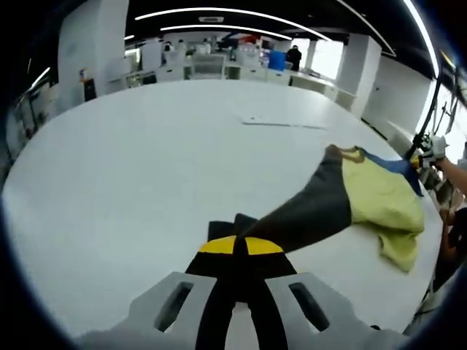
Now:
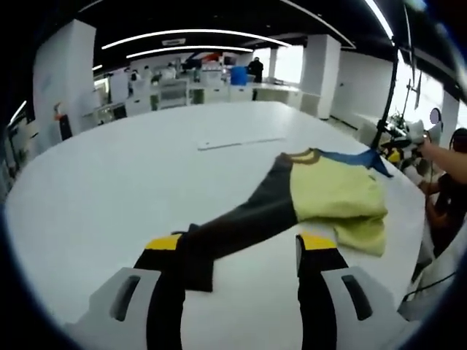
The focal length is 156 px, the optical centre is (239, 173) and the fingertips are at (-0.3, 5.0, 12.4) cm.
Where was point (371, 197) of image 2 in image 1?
[414, 212]
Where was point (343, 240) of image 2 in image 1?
[386, 251]
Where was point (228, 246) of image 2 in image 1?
[287, 245]
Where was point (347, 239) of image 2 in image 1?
[389, 251]
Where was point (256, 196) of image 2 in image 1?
[312, 186]
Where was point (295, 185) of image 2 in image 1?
[349, 183]
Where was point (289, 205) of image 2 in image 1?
[345, 203]
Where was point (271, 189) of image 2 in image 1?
[325, 182]
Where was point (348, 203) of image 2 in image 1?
[398, 212]
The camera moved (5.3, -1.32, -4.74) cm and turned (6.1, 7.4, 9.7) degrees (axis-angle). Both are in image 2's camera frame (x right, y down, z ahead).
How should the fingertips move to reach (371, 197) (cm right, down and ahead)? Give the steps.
Match in image 1: (414, 212)
Lens distortion: too large to triangulate
Depth by eye: about 20.6 cm
Right of the camera: about 24.1 cm
Down from the camera: about 4.5 cm
Offset = (right, down, depth) - fingertips = (24.1, 4.5, 20.6) - (-0.3, 5.0, 12.4) = (24.4, -0.5, 8.2) cm
Between the fingers? no
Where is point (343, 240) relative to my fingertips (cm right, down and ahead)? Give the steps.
Match in image 1: (386, 251)
Lens distortion: too large to triangulate
Depth by eye: about 18.8 cm
Right of the camera: about 16.3 cm
Down from the camera: about 10.5 cm
Offset = (right, down, depth) - fingertips = (16.3, 10.5, 18.8) - (-0.3, 5.0, 12.4) = (16.6, 5.5, 6.4) cm
Between the fingers? no
